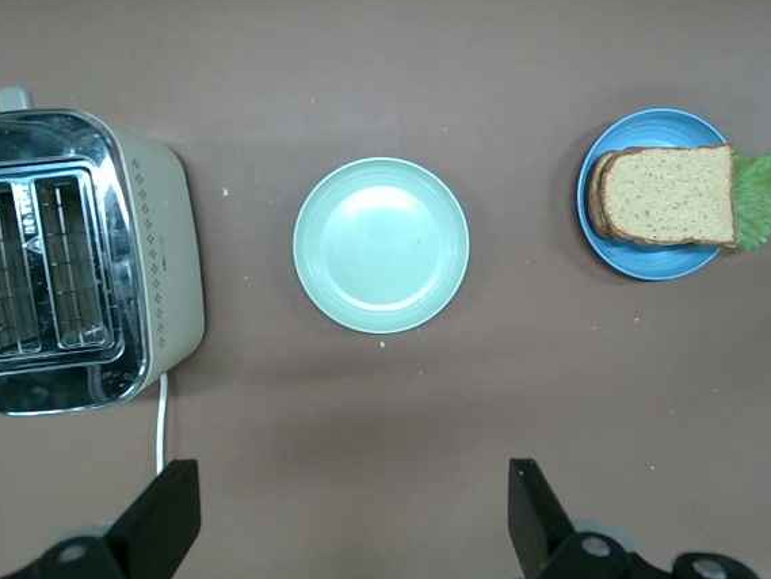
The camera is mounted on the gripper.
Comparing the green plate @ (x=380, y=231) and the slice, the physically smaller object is the slice.
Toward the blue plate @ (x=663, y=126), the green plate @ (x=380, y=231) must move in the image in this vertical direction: up.
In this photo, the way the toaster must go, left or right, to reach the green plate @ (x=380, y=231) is right.
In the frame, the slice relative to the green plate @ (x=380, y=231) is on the right.
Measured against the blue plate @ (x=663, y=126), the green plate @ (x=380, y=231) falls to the left in the image.
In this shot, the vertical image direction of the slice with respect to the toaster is up.
